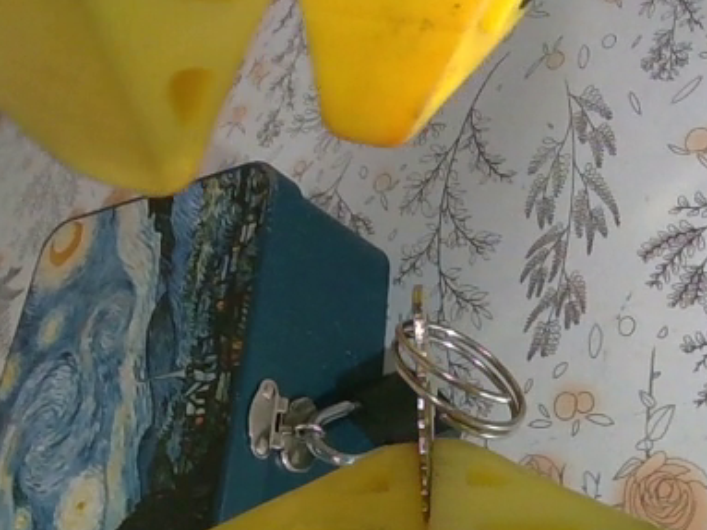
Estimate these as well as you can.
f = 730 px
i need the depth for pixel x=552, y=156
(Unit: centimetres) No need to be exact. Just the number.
27
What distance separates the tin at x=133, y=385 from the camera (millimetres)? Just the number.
244
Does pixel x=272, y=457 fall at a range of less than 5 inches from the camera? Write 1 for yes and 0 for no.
0
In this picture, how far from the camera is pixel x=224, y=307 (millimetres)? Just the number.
231
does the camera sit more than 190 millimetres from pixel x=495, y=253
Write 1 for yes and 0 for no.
1
